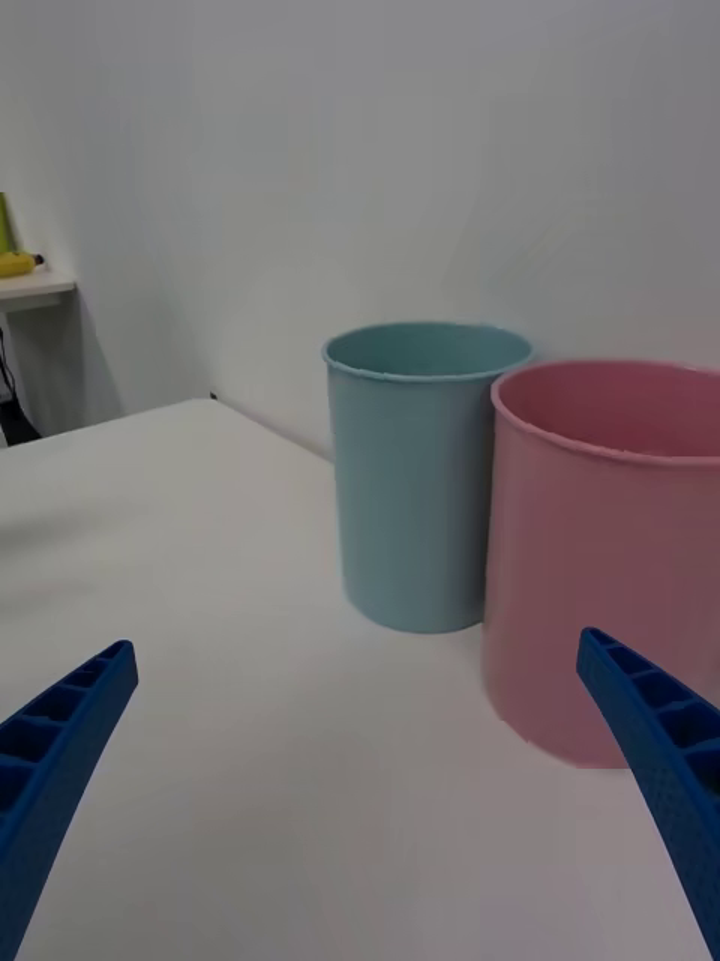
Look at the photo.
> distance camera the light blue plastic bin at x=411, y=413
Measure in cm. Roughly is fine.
Looks like 40 centimetres.
